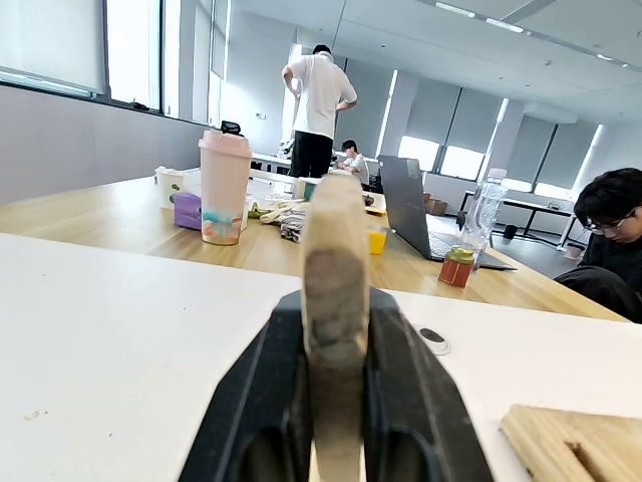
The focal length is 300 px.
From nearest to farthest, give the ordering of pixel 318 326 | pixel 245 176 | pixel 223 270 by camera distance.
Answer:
pixel 318 326
pixel 223 270
pixel 245 176

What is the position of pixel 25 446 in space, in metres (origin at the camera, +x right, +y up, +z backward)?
(-0.165, -0.098, -0.159)

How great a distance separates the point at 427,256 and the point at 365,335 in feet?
2.237

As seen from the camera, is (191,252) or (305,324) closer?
(305,324)

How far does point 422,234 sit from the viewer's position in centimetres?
71.2

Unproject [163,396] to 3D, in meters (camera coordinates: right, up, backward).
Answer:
(-0.115, -0.089, -0.208)

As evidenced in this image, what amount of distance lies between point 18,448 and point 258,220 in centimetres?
60.1

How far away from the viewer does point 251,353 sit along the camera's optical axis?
0.210ft

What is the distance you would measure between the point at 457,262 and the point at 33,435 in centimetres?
57.1

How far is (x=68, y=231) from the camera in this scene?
1.435 feet

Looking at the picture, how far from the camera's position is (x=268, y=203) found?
81.8cm

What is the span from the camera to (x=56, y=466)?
0.505ft

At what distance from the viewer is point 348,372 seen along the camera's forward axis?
0.212ft

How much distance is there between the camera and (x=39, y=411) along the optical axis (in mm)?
180

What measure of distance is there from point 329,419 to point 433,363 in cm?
2.7

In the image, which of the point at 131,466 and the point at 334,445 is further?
the point at 131,466

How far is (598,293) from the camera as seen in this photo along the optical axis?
0.815 metres
